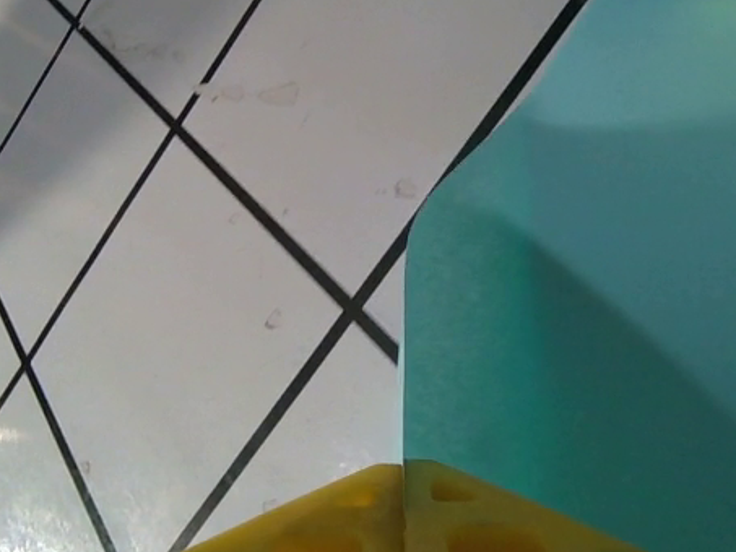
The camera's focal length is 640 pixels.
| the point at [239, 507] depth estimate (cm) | 16.1 |
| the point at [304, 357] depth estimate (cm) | 15.9 |
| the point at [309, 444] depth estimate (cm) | 15.2 |
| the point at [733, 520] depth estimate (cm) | 9.8 |
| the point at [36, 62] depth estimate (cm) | 28.0 |
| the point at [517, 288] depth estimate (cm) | 12.7 |
